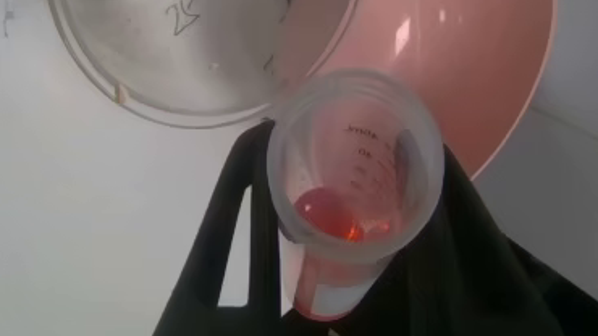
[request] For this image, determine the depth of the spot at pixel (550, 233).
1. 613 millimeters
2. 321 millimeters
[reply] 1.
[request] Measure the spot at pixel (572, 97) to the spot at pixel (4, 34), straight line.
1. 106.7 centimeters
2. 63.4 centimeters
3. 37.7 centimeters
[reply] 3.
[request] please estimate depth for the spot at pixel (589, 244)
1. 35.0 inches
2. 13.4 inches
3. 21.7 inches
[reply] 3.
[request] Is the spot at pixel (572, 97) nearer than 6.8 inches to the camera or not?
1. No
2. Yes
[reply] 1.
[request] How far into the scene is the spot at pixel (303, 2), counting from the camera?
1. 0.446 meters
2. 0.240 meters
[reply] 2.
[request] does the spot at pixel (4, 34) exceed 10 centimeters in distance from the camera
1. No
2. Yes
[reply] 2.
